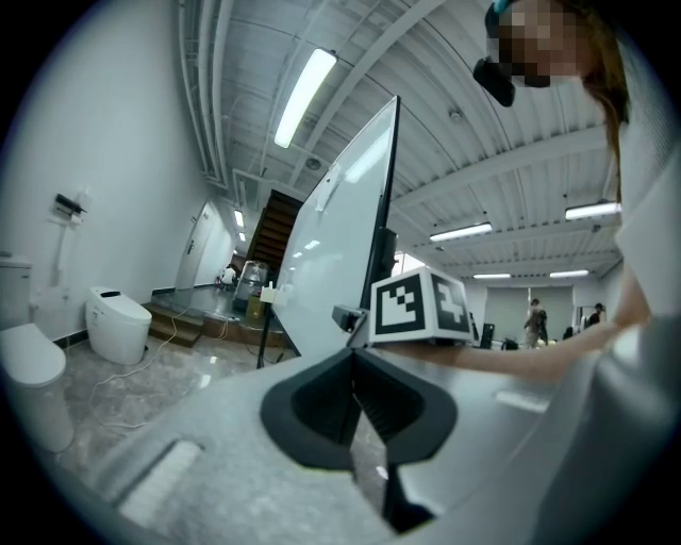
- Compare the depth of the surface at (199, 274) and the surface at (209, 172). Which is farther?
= surface at (199, 274)
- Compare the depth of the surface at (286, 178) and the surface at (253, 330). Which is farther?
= surface at (286, 178)
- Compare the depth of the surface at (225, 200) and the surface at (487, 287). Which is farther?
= surface at (487, 287)
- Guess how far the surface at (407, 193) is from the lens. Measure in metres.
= 2.28
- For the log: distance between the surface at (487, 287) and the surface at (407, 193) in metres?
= 4.80
